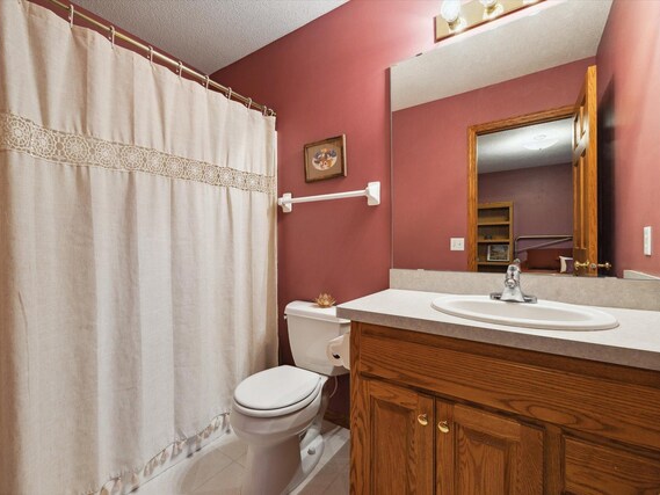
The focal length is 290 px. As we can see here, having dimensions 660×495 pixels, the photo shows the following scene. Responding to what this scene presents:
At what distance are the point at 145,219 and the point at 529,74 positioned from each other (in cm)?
172

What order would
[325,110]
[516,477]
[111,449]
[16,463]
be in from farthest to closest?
1. [325,110]
2. [111,449]
3. [16,463]
4. [516,477]

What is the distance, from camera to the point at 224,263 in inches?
63.3

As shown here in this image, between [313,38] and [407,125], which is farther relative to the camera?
[313,38]

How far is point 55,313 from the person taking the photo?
103 centimetres

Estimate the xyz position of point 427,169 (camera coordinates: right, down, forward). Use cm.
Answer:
(46, -37, 140)

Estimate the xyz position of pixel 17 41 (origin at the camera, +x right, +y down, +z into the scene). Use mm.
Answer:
(-1033, -683, 945)

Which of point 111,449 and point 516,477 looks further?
point 111,449

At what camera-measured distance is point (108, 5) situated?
1.60 metres

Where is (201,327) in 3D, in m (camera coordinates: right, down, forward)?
(-0.66, 0.41, 1.47)

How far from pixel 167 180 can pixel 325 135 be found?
0.90m

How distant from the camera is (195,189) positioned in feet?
4.81

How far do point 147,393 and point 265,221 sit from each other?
1.06 metres

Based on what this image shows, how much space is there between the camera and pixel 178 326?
4.61ft

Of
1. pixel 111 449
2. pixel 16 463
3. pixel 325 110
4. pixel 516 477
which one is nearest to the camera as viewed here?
pixel 516 477

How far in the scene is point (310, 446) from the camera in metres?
1.50

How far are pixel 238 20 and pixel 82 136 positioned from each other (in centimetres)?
120

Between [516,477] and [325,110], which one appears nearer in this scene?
[516,477]

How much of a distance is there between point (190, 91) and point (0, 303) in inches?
45.6

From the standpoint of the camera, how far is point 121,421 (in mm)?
1202

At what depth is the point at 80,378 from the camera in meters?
1.08

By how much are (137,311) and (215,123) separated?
102cm

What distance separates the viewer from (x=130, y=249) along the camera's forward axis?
1222 millimetres
